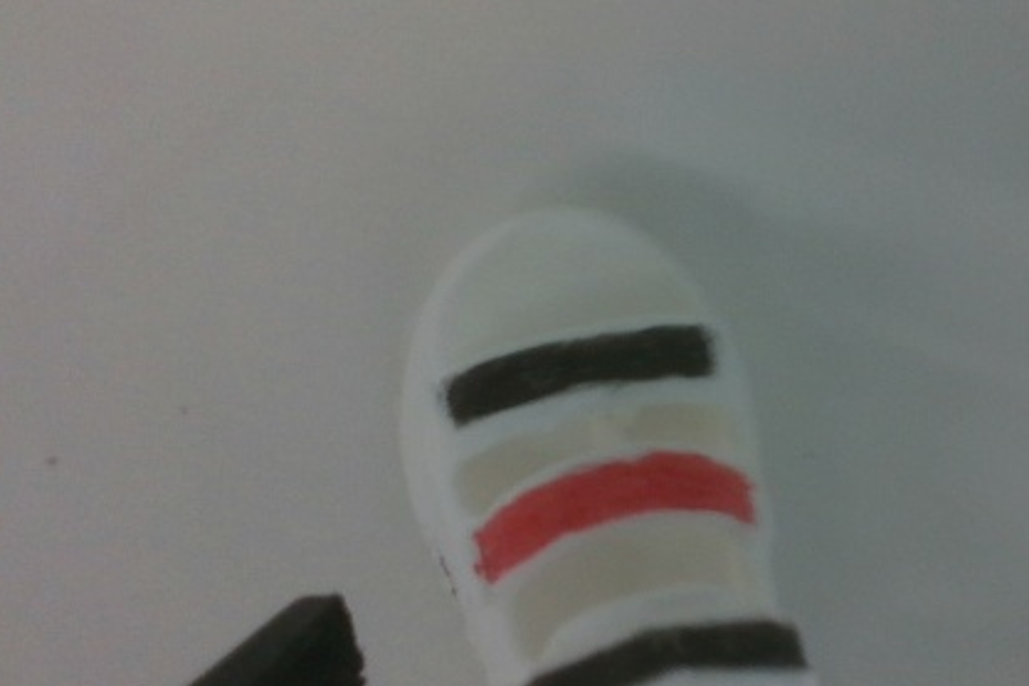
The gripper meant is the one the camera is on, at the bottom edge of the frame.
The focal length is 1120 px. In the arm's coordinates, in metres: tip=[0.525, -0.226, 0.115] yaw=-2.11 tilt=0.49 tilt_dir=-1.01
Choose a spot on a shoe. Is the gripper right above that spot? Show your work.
Shoe: pixel (603, 546)
Where the gripper would land: (647, 621)
Offset right in the image ≈ -0.006 m
Offset up in the image ≈ 0.010 m
Image right, in the arm's axes = (cos(yaw), sin(yaw)) = (cos(-2.11), sin(-2.11)) = (-0.513, -0.858)
Image up, in the arm's axes = (-sin(yaw), cos(yaw)) = (0.858, -0.513)
Move = offset right × image right + offset up × image up = -0.006 × (-0.513, -0.858) + 0.010 × (0.858, -0.513) = (0.012, 0.000) m
Target = tip + move = (0.525, -0.226) + (0.012, 0.000) = (0.537, -0.226) m
Distance to move = √(0.012² + 0.000²) = 0.012 m
Lined up (within 0.02 m)? 0.012 < 0.02, so yes
